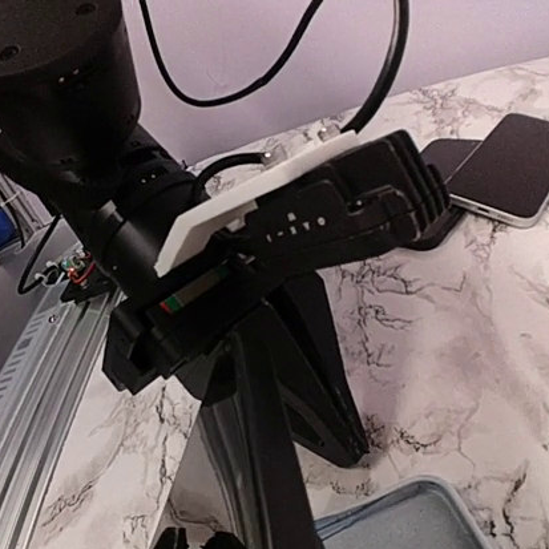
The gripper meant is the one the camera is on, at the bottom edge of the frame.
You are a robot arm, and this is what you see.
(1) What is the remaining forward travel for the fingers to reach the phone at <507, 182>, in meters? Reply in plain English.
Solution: The forward distance from the fingertips along the approach axis to the phone at <507, 182> is 0.216 m.
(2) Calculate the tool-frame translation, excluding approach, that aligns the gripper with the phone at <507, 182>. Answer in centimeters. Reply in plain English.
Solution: To center the phone at <507, 182> on the tool axis, the gripper moves 19.1 cm to the right and 5.3 cm up.
